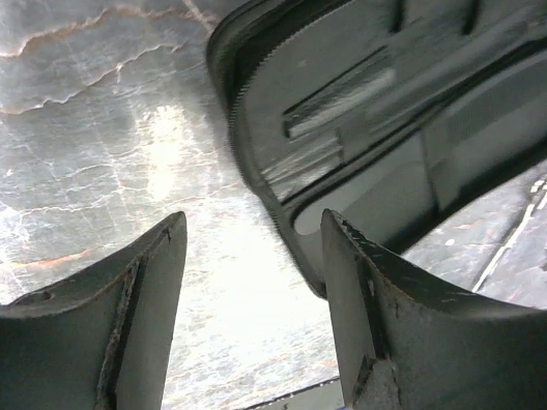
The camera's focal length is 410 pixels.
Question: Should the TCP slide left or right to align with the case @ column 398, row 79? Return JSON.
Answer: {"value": "right"}

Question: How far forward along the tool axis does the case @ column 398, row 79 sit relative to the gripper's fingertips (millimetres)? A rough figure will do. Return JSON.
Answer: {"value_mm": 81}

